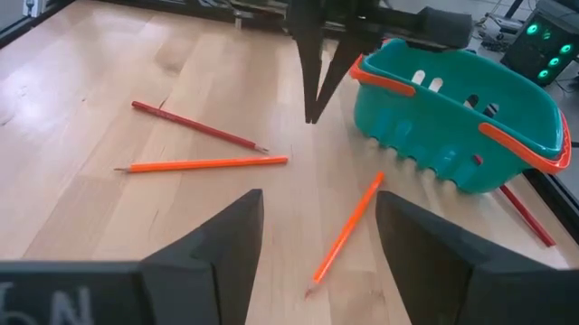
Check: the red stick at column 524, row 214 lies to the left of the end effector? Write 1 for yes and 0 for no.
0

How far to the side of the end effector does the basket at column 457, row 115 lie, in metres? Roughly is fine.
Close to 0.15 metres to the right.

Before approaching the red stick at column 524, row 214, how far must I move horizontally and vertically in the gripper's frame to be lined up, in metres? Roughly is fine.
Go 0.26 metres to the right and 0.12 metres down.

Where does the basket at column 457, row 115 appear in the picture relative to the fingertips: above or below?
The basket at column 457, row 115 appears above the fingertips in the picture.

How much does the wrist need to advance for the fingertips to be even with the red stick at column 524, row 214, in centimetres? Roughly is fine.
19 centimetres.

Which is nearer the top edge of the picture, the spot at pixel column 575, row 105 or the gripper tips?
The spot at pixel column 575, row 105 is nearer the top of the picture than the gripper tips.

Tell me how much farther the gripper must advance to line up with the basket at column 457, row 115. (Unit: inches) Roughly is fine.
7 inches or so.

